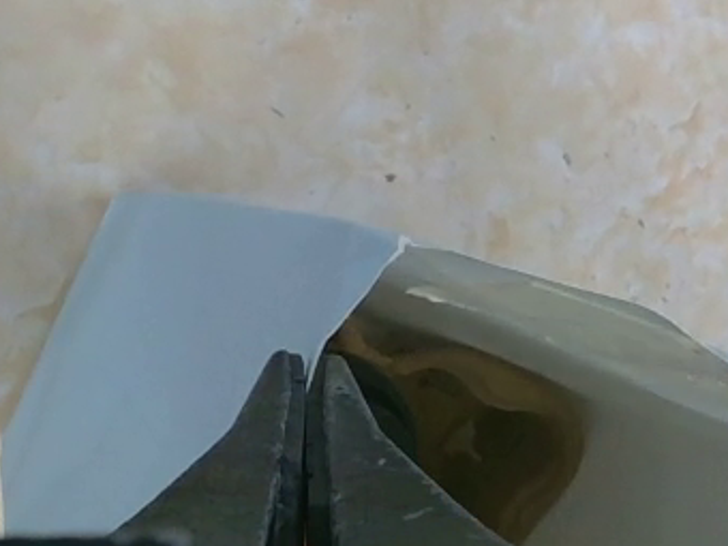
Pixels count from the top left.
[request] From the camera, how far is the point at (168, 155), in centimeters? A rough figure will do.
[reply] Maybe 40 cm.
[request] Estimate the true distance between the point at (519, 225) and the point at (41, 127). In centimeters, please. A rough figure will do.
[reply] Roughly 23 cm in a straight line.
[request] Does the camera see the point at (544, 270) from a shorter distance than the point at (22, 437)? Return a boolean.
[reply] false
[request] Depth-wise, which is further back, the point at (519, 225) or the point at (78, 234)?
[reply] The point at (519, 225).
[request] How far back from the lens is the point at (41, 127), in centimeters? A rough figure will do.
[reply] Depth: 38 cm.
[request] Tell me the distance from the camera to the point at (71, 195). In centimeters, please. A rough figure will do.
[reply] It's roughly 38 cm from the lens.
